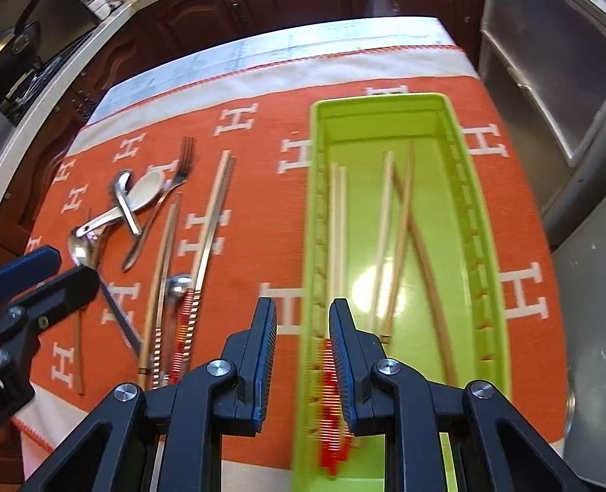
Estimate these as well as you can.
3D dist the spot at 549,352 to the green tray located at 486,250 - 10.0 cm
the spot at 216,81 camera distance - 38.4 cm
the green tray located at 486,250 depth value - 16.7 cm
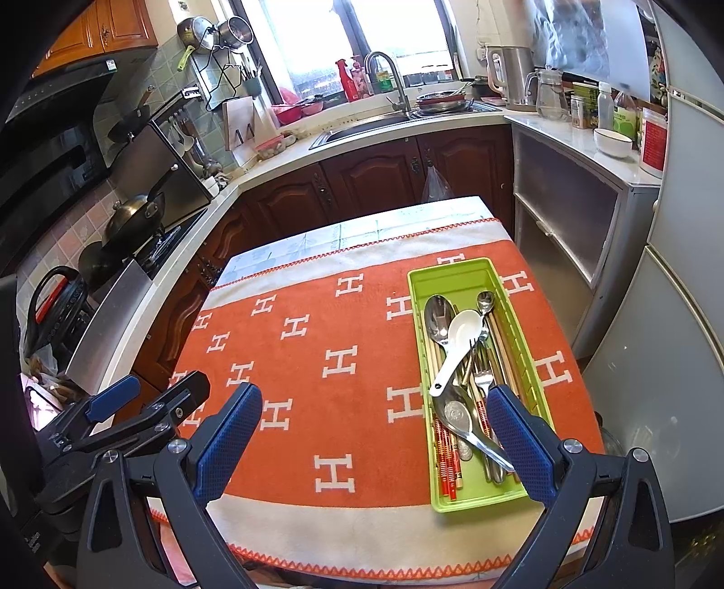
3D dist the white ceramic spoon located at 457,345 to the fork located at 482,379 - 5.0 cm
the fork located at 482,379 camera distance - 28.2 cm
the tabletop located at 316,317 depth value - 43.5 cm
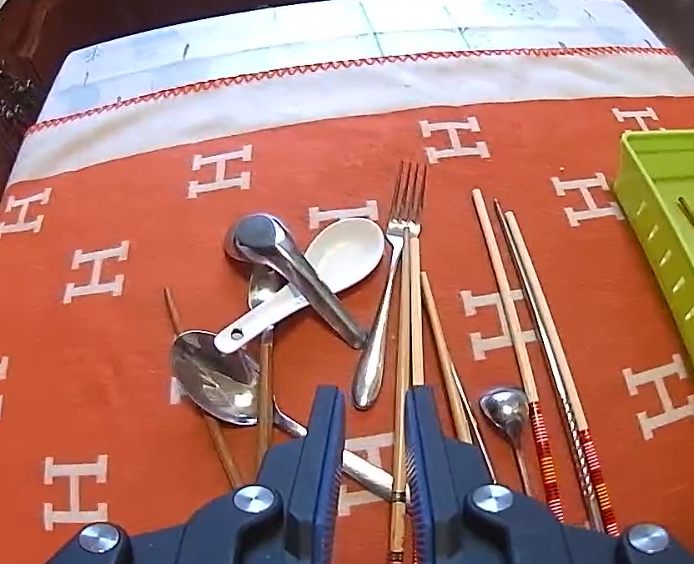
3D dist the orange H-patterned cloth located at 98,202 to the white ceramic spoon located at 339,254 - 19.5 cm
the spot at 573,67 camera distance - 41.0 cm
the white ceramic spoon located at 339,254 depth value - 30.8 cm
